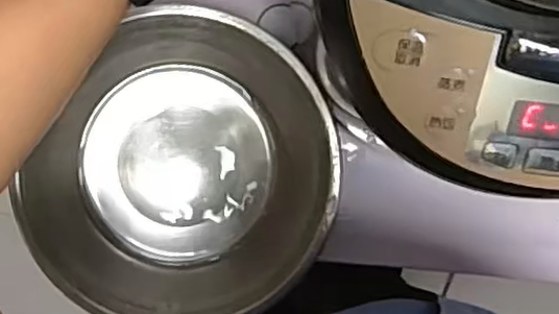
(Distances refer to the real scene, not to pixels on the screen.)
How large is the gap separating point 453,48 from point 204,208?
0.239 m

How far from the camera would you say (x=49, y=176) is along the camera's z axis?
0.474m

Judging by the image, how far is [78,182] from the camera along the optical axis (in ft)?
1.588

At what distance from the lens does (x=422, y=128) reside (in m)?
0.343

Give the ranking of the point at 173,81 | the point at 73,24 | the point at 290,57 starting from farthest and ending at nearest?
the point at 173,81 → the point at 290,57 → the point at 73,24

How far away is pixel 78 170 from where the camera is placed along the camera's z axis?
48.3 centimetres

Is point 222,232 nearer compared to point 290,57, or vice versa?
point 290,57

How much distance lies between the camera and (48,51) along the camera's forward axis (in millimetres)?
306

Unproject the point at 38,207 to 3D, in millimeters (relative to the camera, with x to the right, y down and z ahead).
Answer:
(-173, 36, 471)

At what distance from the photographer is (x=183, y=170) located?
0.505 meters

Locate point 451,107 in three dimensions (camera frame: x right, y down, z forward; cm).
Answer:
(7.9, -2.3, 33.9)

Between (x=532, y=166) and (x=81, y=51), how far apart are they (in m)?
0.224

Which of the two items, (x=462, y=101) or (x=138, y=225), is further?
(x=138, y=225)

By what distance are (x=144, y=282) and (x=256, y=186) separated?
0.367ft

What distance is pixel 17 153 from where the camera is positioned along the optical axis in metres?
0.311

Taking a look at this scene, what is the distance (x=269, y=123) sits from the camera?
0.492 meters

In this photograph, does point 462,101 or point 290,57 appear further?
point 290,57

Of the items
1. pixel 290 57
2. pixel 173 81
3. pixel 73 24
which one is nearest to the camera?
pixel 73 24

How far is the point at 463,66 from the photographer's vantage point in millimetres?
332

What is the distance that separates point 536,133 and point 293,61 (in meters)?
0.156

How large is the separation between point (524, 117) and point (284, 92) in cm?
18.1

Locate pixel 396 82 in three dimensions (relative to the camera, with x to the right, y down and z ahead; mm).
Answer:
(54, -35, 336)
